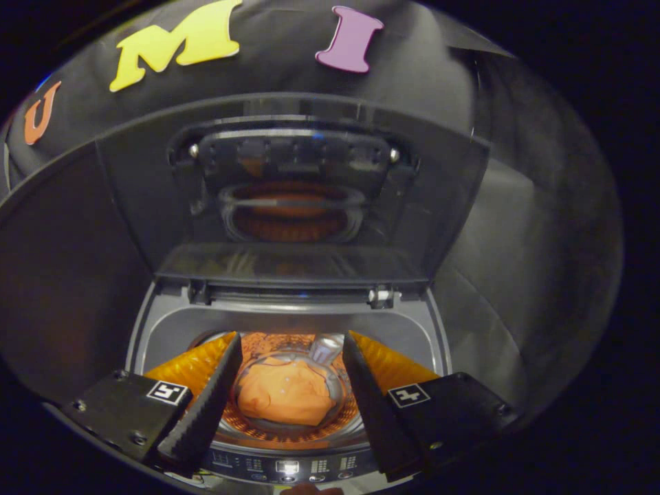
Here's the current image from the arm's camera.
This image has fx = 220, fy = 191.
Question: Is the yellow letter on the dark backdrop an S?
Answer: No

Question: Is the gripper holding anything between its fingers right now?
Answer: No, it looks empty

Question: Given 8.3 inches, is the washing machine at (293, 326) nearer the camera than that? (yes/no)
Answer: no

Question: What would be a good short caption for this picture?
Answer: Gripper over an open top-loading washing machine

